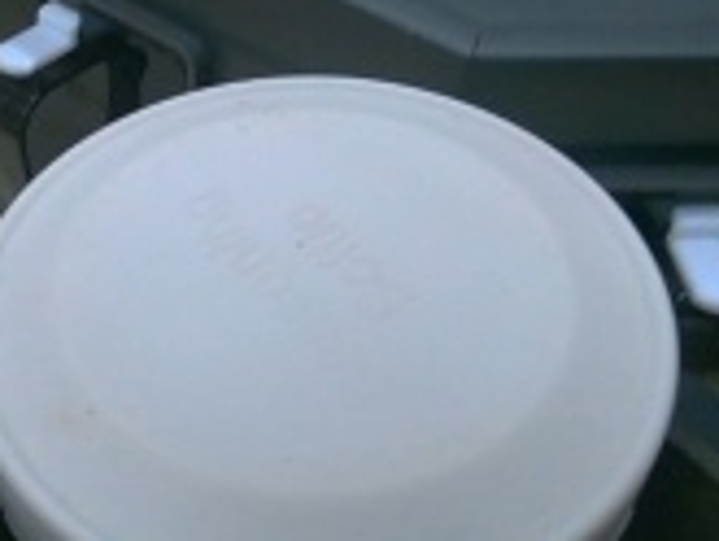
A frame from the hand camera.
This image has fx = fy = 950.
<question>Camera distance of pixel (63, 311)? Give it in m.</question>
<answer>0.067 metres.</answer>
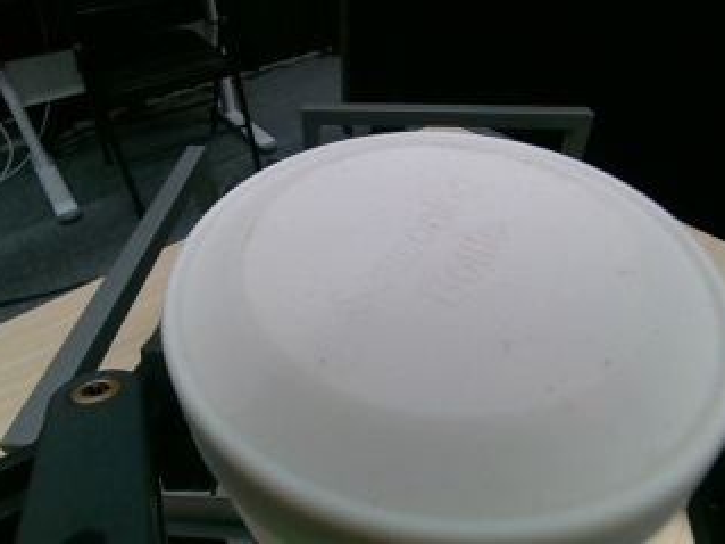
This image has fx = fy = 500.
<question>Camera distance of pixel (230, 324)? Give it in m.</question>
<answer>0.071 metres.</answer>
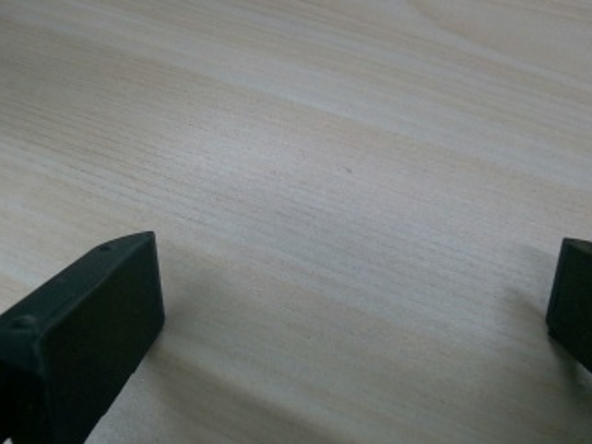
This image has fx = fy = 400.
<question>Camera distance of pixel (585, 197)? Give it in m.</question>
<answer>0.142 metres.</answer>
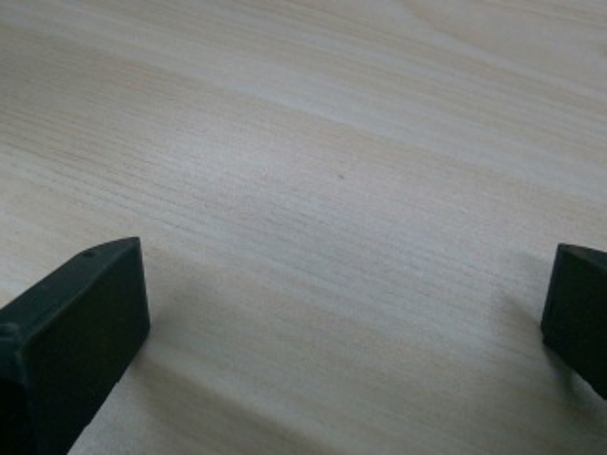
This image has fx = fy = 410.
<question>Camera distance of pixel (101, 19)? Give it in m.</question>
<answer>0.194 metres.</answer>
